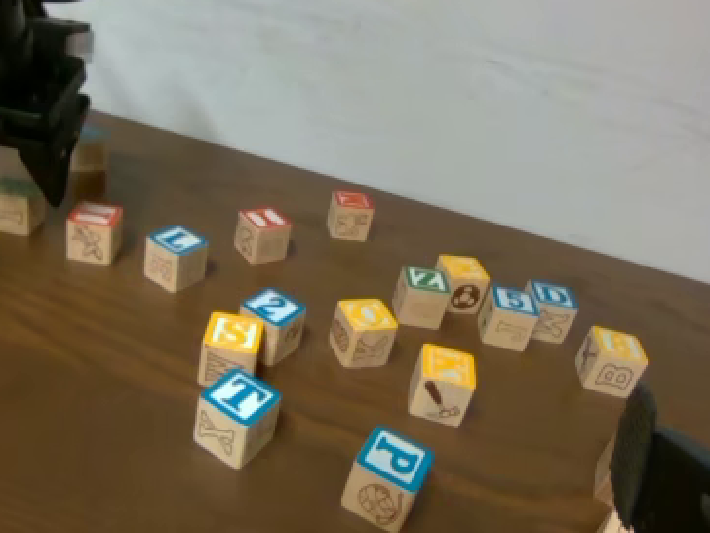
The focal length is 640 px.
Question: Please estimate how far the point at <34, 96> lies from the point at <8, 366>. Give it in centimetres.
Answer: about 15.5 cm

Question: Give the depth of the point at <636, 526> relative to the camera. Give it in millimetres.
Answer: about 94 mm

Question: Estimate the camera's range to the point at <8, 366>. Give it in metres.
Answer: about 0.321 m

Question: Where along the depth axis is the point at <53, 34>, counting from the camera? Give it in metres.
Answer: about 0.388 m

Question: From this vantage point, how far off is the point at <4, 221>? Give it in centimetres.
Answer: about 41.8 cm

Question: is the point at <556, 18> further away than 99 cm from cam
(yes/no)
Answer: no

